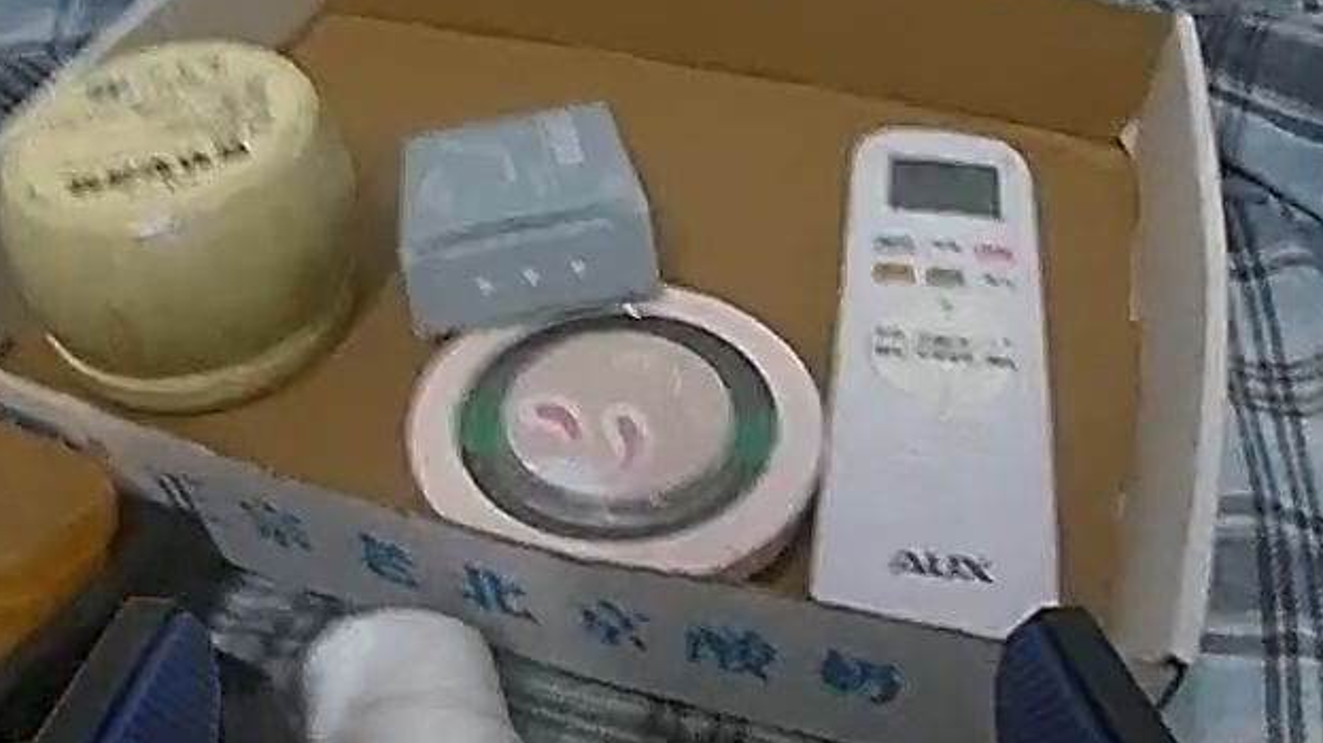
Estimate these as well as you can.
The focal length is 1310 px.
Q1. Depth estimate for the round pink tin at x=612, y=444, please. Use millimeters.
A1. About 221 mm.

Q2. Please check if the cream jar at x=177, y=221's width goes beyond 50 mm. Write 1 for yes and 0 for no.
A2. 1

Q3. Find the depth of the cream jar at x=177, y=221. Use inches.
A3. It's roughly 9 in from the lens.

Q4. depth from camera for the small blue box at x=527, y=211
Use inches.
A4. Depth: 9 in.

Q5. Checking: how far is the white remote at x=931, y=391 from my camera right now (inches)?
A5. Looks like 9 in.

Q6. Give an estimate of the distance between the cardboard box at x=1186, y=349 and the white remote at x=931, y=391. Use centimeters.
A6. The distance is about 5 cm.

